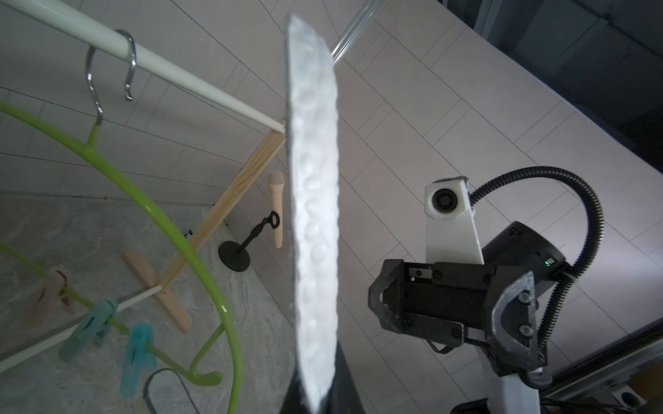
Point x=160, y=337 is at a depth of 0.466 metres.
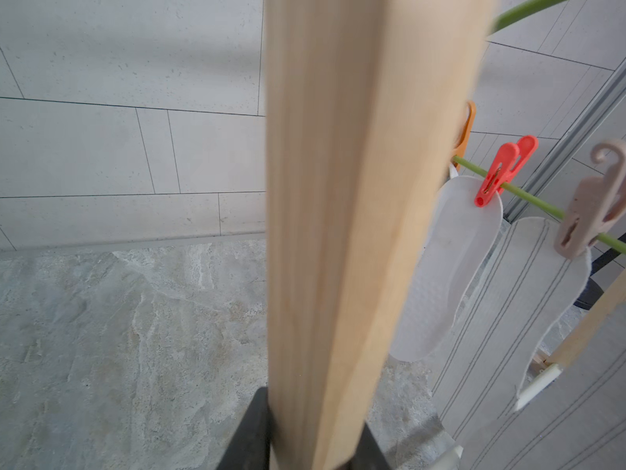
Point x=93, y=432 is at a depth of 0.241 metres.
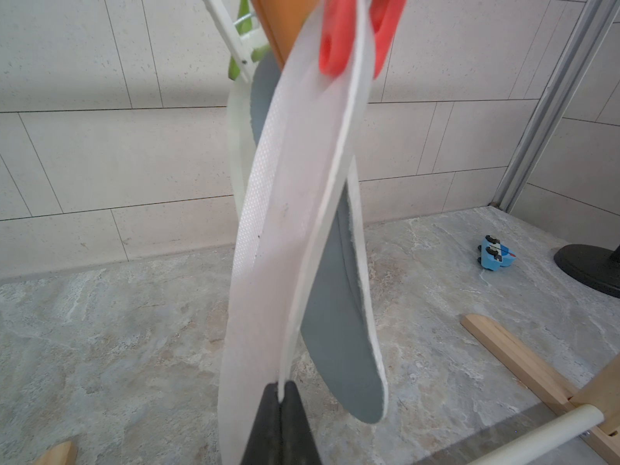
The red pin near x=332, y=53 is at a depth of 0.077 metres.
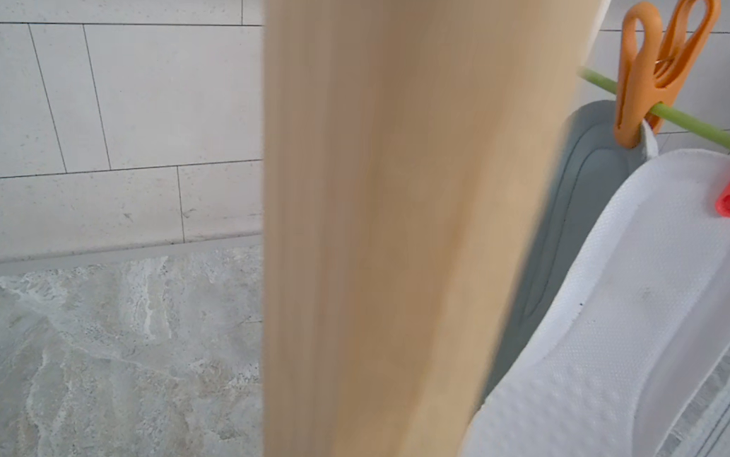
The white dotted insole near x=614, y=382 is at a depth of 0.242 metres.
